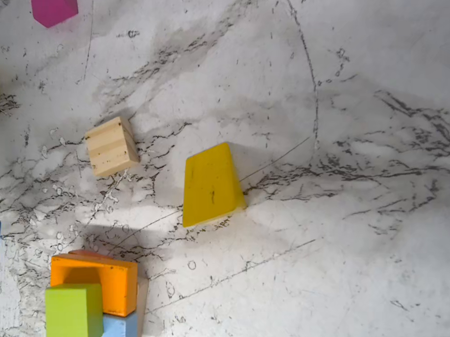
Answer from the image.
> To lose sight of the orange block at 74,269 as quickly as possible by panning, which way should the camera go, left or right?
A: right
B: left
A
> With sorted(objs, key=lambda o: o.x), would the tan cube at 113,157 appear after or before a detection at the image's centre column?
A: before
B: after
A
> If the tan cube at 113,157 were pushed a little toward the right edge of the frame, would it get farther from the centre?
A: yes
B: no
B
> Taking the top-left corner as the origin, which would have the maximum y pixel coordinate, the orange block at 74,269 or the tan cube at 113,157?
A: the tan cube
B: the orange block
B
